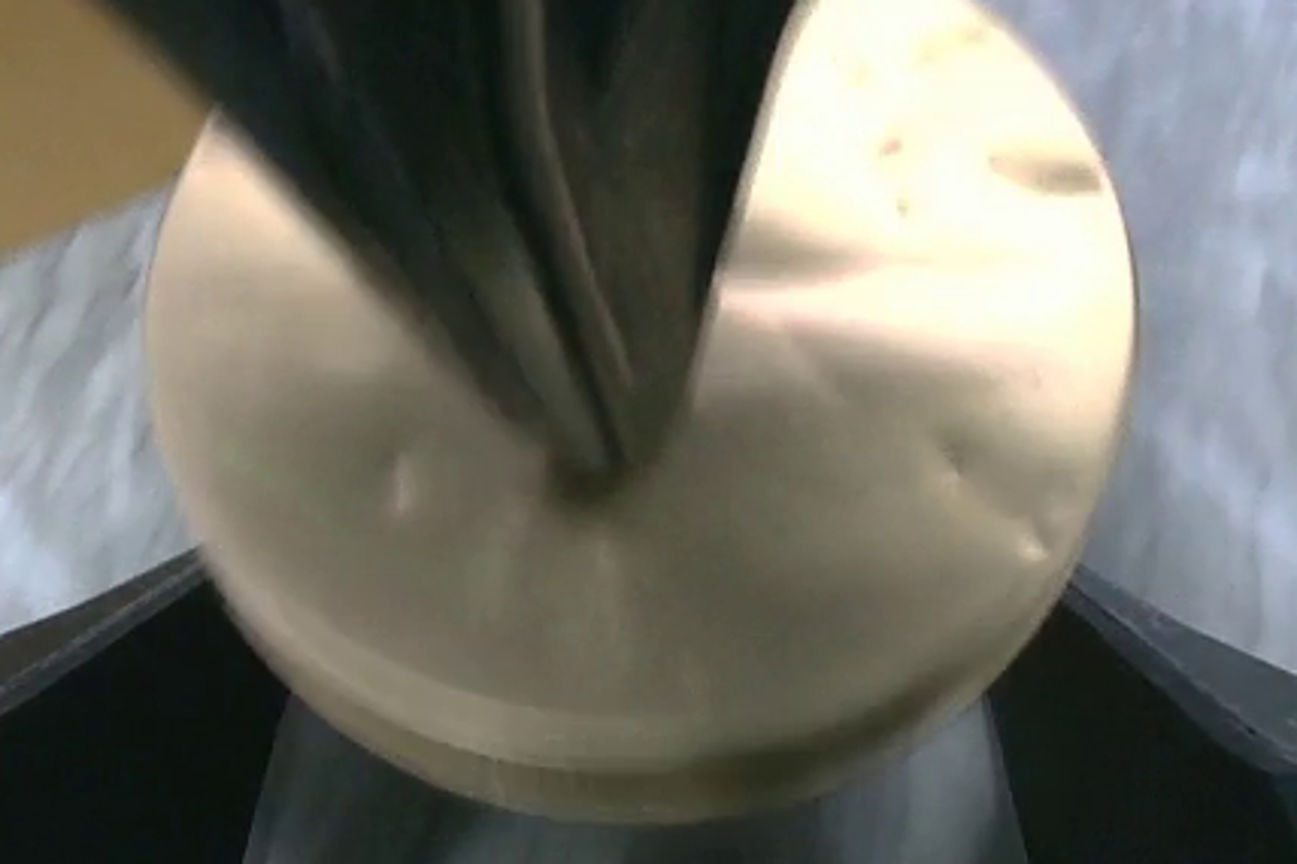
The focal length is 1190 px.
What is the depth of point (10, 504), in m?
0.16
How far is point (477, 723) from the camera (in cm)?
8.2
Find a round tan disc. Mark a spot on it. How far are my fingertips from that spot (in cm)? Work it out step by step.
Where the fingertips would meet: pixel (639, 552), depth: about 14.9 cm
Round tan disc: pixel (856, 525), depth: about 8.7 cm
Ahead = object depth - fingertip depth = 8.7 - 14.9 = -6.2 cm
Right of the fingertips: about 1.8 cm
Down from the fingertips: about -0.9 cm
Total distance = sqrt(ahead^2 + right^2 + down^2) = sqrt((-6.2)^2 + 1.8^2 + (-0.9)^2) = 6.5 cm
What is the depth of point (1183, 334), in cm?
16.9
